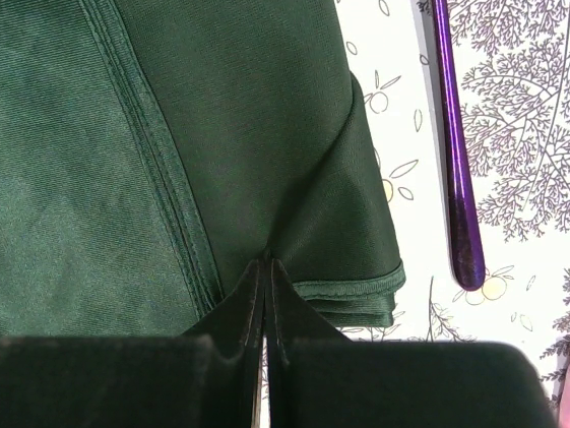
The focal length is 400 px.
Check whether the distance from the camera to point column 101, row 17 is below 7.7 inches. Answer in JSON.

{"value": true}

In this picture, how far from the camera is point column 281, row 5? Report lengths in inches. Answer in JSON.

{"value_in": 4.8}

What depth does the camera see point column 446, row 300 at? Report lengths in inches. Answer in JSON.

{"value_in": 6.3}

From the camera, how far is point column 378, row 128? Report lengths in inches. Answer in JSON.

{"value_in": 5.5}

